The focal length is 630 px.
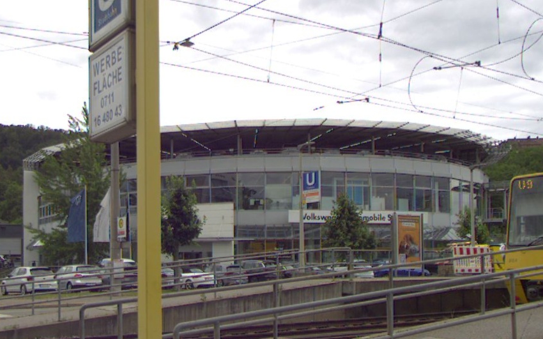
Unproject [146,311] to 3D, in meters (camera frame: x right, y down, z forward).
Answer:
(-0.94, 1.03, 4.62)

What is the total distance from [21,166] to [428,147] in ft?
155

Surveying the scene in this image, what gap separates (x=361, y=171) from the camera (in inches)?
2412

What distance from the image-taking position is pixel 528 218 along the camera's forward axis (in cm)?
1763

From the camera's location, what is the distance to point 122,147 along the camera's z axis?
480 cm

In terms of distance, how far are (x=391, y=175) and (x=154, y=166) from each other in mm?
54550

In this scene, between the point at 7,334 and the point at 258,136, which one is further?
the point at 258,136

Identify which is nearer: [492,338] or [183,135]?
[492,338]

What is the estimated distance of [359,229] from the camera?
4159 centimetres

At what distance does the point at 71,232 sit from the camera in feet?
148

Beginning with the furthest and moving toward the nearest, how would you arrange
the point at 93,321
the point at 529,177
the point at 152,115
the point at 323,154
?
the point at 323,154 → the point at 529,177 → the point at 93,321 → the point at 152,115

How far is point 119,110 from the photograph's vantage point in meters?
4.94

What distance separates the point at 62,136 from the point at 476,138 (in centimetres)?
4110

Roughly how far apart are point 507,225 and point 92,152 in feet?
133

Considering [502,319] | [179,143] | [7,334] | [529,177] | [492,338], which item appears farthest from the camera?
[179,143]

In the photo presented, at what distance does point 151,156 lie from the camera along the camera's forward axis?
4793mm

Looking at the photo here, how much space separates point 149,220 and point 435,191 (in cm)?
7143

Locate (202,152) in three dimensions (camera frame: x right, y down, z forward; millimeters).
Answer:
(-6142, -1505, 56038)

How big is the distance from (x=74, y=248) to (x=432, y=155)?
33428 millimetres

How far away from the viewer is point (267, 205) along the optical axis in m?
54.7

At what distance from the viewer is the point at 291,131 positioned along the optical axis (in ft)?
201

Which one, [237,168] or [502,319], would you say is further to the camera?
[237,168]

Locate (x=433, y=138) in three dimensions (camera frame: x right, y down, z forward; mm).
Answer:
(15549, -2763, 67569)
